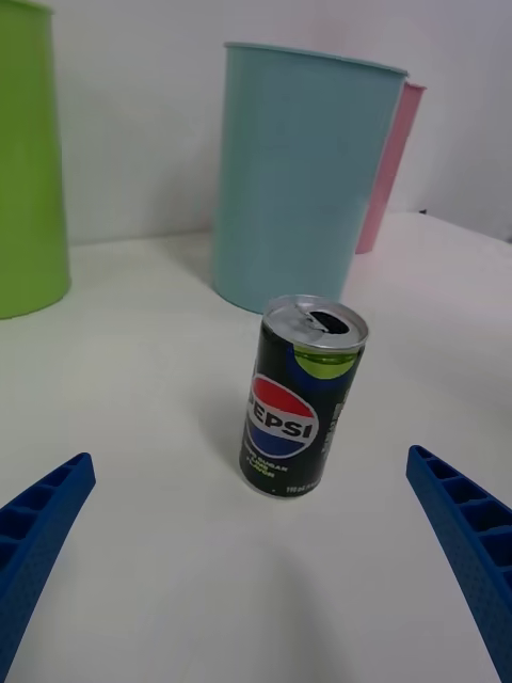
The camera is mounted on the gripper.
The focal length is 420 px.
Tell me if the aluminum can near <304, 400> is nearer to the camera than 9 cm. nope
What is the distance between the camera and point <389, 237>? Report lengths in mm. It's 733 mm away.
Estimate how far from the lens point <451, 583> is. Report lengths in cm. That's 20.4 cm.
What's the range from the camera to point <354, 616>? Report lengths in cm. It's 18.5 cm away.
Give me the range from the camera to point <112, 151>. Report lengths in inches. It's roughly 19.1 in from the lens.
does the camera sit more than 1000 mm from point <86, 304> nope
